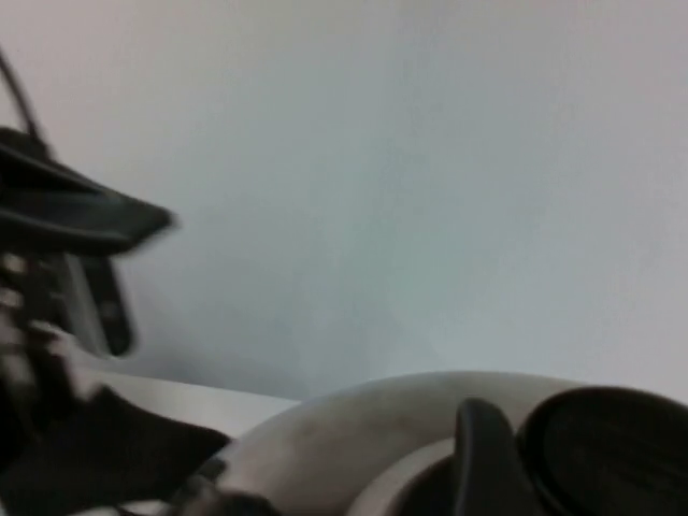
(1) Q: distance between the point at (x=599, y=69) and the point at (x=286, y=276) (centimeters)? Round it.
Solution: It's about 43 centimeters.
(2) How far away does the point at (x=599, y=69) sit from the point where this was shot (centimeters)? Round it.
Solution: It's roughly 61 centimeters from the lens.
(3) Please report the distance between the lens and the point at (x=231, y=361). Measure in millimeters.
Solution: Depth: 907 millimeters.
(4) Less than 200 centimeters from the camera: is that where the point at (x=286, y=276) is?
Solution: Yes.
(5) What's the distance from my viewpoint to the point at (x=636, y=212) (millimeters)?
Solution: Close to 625 millimeters.
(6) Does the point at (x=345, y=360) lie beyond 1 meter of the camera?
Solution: No.
